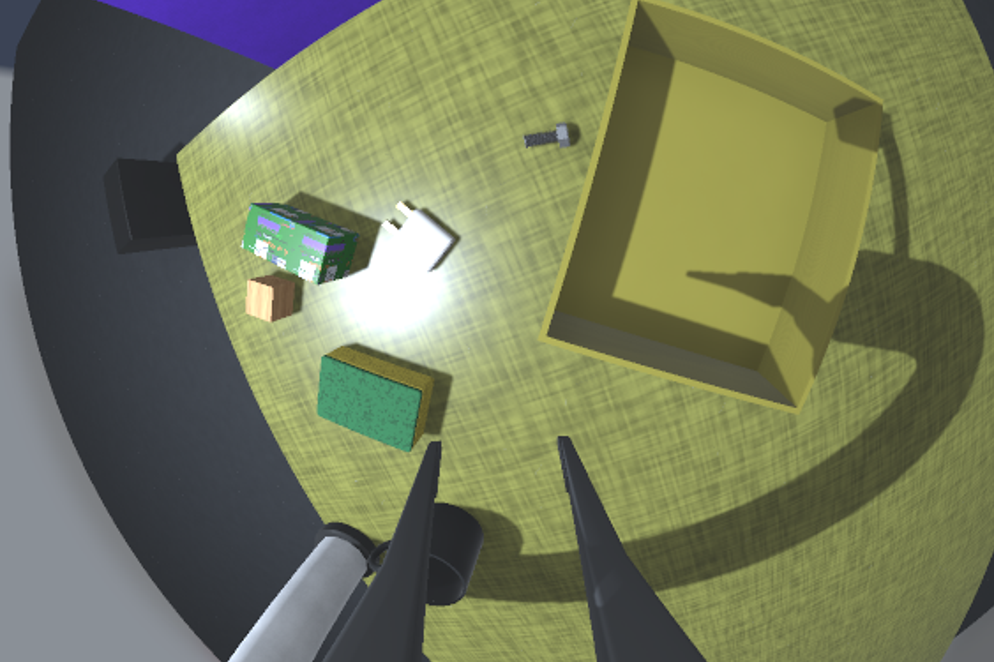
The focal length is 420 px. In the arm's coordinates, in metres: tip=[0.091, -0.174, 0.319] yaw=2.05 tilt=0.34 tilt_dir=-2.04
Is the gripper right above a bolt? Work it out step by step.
Bolt: at (549, 136)
Where the gripper would land: (545, 313)
Gap right in the image ≈ 0.009 m
Gap up in the image ≈ 0.151 m
Image right, in the arm's axes = (cos(yaw), sin(yaw)) = (cos(2.05), sin(2.05)) = (-0.461, 0.887)
Image up, in the arm's axes = (-sin(yaw), cos(yaw)) = (-0.887, -0.461)
Move = gap right × image right + gap up × image up = 0.009 × (-0.461, 0.887) + 0.151 × (-0.887, -0.461) = (-0.138, -0.062) m
Goal = tip + move = (0.091, -0.174) + (-0.138, -0.062) = (-0.047, -0.236) m
Distance to move = √((-0.138)² + (-0.062)²) = 0.151 m
Lined up (within 0.02 m)? 0.151 ≥ 0.02, so no
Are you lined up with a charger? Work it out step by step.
Charger: at (421, 237)
Where the gripper would land: (545, 313)
Gap right in the image ≈ -0.107 m
Gap up in the image ≈ 0.070 m
Image right, in the arm's axes = (cos(yaw), sin(yaw)) = (cos(2.05), sin(2.05)) = (-0.461, 0.887)
Image up, in the arm's axes = (-sin(yaw), cos(yaw)) = (-0.887, -0.461)
Move = gap right × image right + gap up × image up = -0.107 × (-0.461, 0.887) + 0.070 × (-0.887, -0.461) = (-0.013, -0.127) m
Goal = tip + move = (0.091, -0.174) + (-0.013, -0.127) = (0.078, -0.301) m
Distance to move = √((-0.013)² + (-0.127)²) = 0.128 m
Lined up (within 0.02 m)? 0.128 ≥ 0.02, so no
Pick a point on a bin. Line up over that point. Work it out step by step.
Bin: at (717, 210)
Where the gripper would land: (545, 313)
Gap right in the image ≈ 0.154 m
Gap up in the image ≈ 0.088 m
Image right, in the arm's axes = (cos(yaw), sin(yaw)) = (cos(2.05), sin(2.05)) = (-0.461, 0.887)
Image up, in the arm's axes = (-sin(yaw), cos(yaw)) = (-0.887, -0.461)
Move = gap right × image right + gap up × image up = 0.154 × (-0.461, 0.887) + 0.088 × (-0.887, -0.461) = (-0.149, 0.096) m
Goal = tip + move = (0.091, -0.174) + (-0.149, 0.096) = (-0.058, -0.078) m
Distance to move = √((-0.149)² + 0.096²) = 0.177 m
Already lined up (within 0.02 m)? 0.177 ≥ 0.02, so no
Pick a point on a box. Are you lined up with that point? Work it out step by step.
Box: at (299, 242)
Where the gripper would land: (545, 313)
Gap right in the image ≈ -0.210 m
Gap up in the image ≈ 0.072 m
Image right, in the arm's axes = (cos(yaw), sin(yaw)) = (cos(2.05), sin(2.05)) = (-0.461, 0.887)
Image up, in the arm's axes = (-sin(yaw), cos(yaw)) = (-0.887, -0.461)
Move = gap right × image right + gap up × image up = -0.210 × (-0.461, 0.887) + 0.072 × (-0.887, -0.461) = (0.033, -0.219) m
Goal = tip + move = (0.091, -0.174) + (0.033, -0.219) = (0.124, -0.393) m
Distance to move = √(0.033² + (-0.219)²) = 0.221 m
Lined up (within 0.02 m)? 0.221 ≥ 0.02, so no
